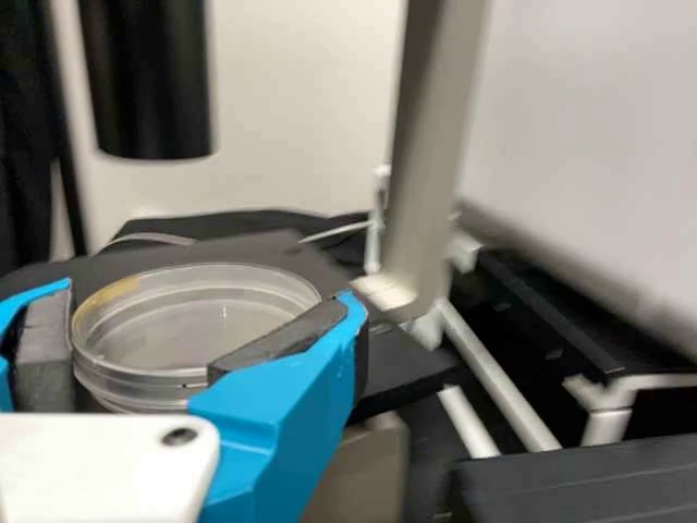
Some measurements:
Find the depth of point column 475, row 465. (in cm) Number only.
19.8
